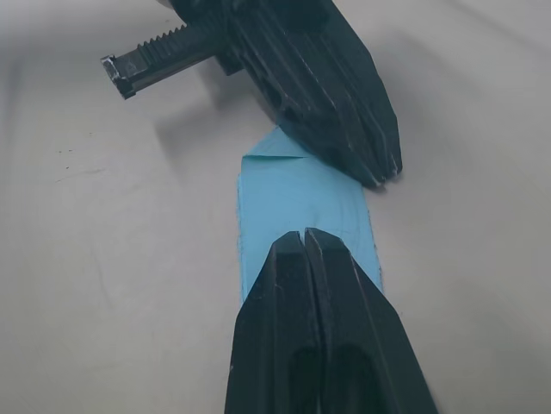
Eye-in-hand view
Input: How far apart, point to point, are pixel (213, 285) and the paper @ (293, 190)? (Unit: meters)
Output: 0.041 metres.
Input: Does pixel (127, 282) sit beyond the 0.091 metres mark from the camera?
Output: Yes.
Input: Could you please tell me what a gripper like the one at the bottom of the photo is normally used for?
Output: It is normally used for grasping and holding objects.
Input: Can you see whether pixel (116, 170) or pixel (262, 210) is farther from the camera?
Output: Pixel (116, 170).
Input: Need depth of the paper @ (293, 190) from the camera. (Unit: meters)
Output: 0.118 metres.
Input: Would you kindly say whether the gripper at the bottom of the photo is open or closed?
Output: The gripper is closed, or very nearly so, with its two fingers side by side.
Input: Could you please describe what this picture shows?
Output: A black two-fingered gripper points towards a folded light blue sheet of cloth or paper on a pale surface, while another black gripper-like device touches the sheet from above.
